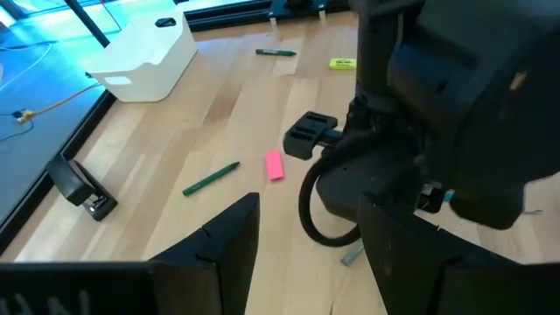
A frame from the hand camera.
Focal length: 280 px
Compute the lateral displacement of the pink eraser from the center of the fingertips. 2.1 cm left
Moving forward 20 cm along where it's aimed, does the hand stay short of the pink eraser? Write 1 for yes and 0 for no. 1
